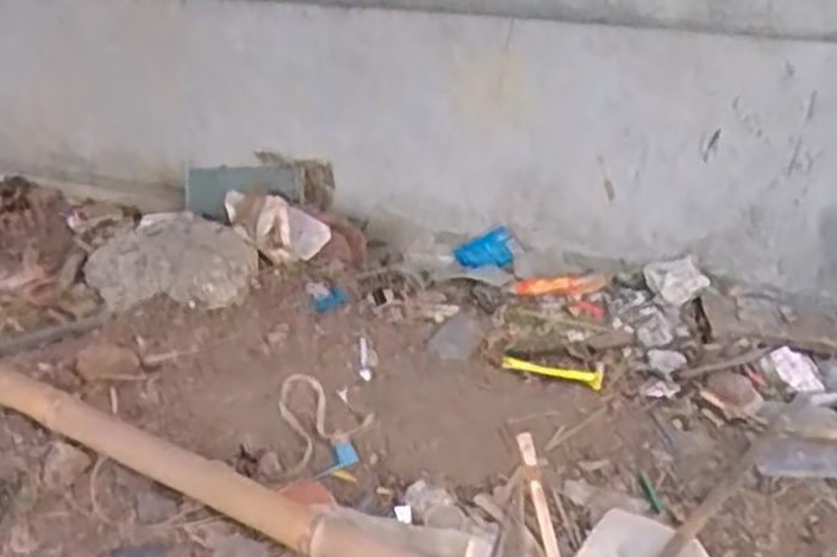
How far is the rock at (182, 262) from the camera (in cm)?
142.5
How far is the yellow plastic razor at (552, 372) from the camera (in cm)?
123.0
